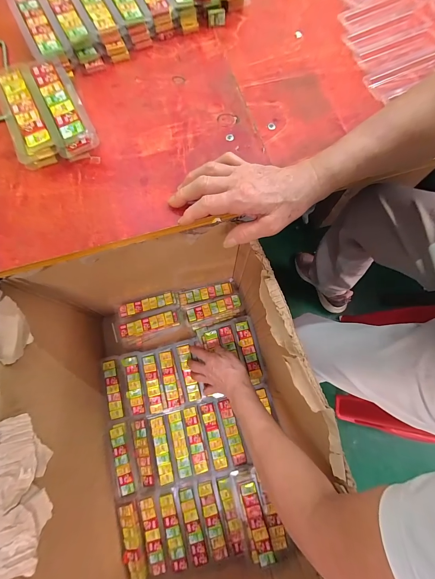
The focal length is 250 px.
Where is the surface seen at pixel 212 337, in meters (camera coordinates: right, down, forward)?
(-0.010, 0.102, 0.522)

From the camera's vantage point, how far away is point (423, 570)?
149mm

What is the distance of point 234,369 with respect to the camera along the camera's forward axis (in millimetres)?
432

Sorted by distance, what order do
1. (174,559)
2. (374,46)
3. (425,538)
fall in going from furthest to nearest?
(174,559), (374,46), (425,538)

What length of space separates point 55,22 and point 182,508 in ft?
2.588

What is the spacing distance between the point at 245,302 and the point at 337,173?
330 millimetres

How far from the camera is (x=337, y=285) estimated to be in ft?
2.624

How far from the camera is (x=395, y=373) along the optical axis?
0.381 meters

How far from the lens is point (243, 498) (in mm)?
440

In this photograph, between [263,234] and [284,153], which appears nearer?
[263,234]

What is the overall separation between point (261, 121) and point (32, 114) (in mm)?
275

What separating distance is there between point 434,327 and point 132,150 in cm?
53.5

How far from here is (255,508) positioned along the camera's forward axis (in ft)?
1.412

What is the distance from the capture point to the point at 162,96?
34.7cm

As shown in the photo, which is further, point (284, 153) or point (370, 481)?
point (370, 481)

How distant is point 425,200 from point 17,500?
75.9cm

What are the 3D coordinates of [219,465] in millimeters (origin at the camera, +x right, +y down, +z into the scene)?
(4, 347, 485)

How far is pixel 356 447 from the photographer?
0.803 meters

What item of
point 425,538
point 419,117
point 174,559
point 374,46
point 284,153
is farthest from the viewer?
point 174,559

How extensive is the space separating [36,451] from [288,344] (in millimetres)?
321

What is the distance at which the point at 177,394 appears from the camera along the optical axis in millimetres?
541

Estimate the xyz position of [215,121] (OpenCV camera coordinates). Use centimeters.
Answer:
(-0.2, -22.2, 33.7)

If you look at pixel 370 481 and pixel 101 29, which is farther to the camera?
pixel 370 481
